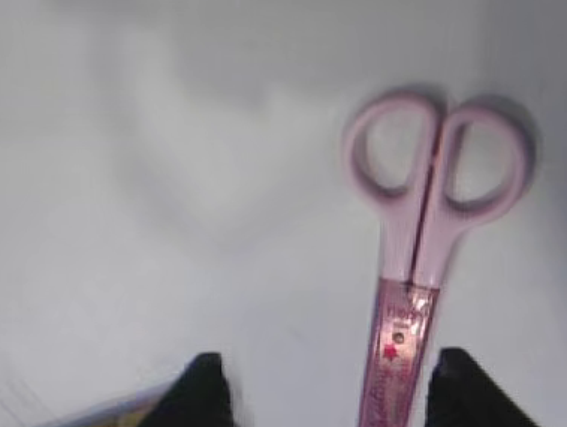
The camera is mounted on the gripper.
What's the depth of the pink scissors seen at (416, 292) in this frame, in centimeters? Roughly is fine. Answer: Roughly 22 centimeters from the viewpoint.
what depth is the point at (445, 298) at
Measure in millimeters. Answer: Roughly 220 millimeters.
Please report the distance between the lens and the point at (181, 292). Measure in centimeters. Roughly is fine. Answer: It's 24 centimeters away.
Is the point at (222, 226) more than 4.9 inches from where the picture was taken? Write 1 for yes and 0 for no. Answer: 1
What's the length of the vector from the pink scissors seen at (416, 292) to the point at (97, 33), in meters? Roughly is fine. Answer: Close to 0.12 meters.
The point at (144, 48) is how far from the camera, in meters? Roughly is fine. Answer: 0.22 meters.
